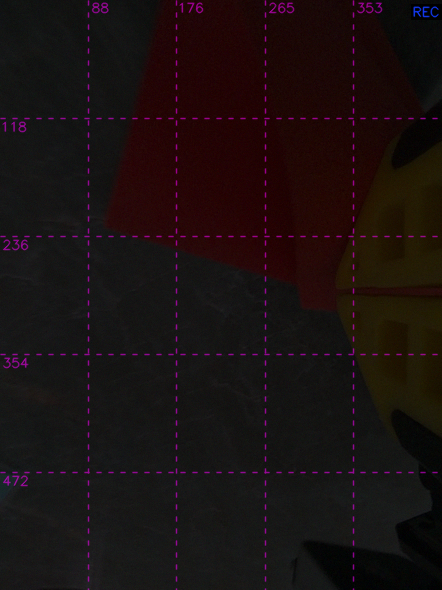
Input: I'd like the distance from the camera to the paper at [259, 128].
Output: approximately 8.2 centimetres
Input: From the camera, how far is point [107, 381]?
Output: approximately 14.3 centimetres
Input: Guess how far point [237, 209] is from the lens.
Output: approximately 9.6 centimetres
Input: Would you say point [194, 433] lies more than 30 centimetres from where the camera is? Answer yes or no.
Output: no
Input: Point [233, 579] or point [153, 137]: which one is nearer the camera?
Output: point [153, 137]
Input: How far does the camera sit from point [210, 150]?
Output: approximately 8.5 centimetres
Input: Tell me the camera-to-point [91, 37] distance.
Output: approximately 7.2 centimetres
